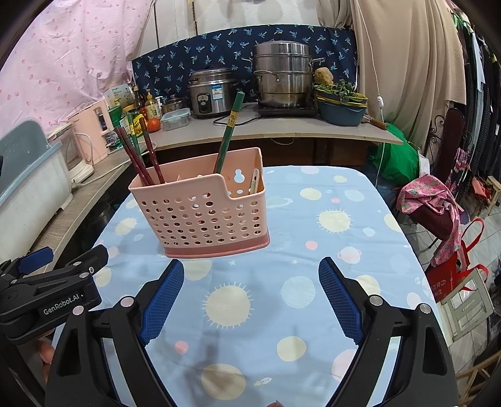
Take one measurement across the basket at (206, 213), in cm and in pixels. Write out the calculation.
Real span ≈ 15.8 cm
Opposite edges: (192, 157), (209, 257)
Span in the image = √((209 - 192)² + (257 - 157)²) = 101 px
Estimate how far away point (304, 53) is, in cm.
61.1
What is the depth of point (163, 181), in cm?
27.4
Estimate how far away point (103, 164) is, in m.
0.559
